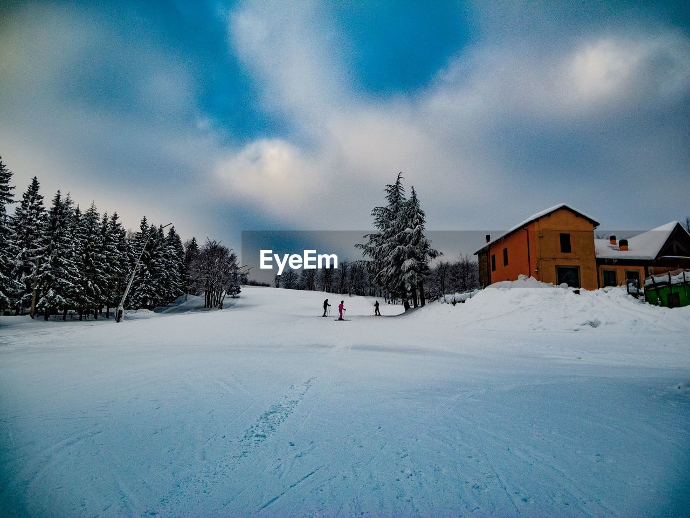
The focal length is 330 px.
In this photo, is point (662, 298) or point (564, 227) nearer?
point (662, 298)

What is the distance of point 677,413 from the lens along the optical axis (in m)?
4.07

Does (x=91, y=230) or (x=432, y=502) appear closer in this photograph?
(x=432, y=502)

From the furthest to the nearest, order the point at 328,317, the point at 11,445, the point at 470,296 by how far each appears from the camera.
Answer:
the point at 328,317
the point at 470,296
the point at 11,445

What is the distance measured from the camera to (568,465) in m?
2.83

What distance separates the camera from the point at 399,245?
25.0m

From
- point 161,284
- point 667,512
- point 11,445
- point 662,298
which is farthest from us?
point 161,284

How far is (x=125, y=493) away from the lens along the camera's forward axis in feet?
7.74

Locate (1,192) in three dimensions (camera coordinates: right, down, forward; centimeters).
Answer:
(-2330, -452, 2212)

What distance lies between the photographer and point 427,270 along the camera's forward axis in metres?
24.9

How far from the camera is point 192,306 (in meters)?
45.7

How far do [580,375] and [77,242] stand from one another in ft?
130

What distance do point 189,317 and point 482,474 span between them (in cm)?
2269

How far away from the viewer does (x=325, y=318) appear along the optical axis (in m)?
24.7

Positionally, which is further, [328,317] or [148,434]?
[328,317]

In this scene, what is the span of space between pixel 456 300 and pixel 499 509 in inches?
790

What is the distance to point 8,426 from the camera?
353 centimetres

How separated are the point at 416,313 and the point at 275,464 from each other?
20.5 m

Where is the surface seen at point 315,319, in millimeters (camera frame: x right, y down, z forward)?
(-2039, 4208, 22609)

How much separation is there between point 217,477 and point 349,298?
191 feet

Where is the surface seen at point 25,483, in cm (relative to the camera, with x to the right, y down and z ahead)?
(-241, 169, 246)

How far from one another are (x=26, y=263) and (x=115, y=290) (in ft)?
31.5

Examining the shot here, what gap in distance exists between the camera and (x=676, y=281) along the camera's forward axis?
519 inches
